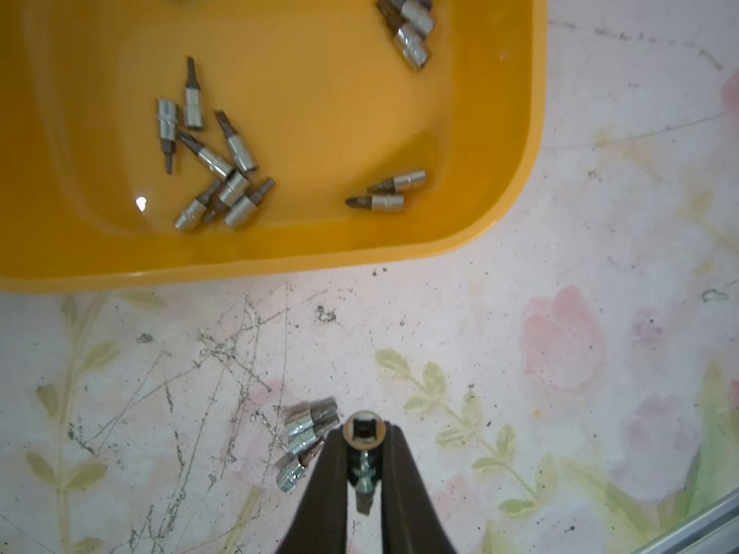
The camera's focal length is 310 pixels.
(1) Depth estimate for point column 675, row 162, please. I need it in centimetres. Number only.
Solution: 19.0
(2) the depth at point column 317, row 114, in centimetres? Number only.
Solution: 17.0
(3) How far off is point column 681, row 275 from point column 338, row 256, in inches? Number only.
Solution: 8.9
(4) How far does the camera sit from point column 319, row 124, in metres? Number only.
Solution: 0.171
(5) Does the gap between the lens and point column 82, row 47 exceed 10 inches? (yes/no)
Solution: No
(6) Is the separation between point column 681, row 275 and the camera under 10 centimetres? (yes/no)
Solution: No
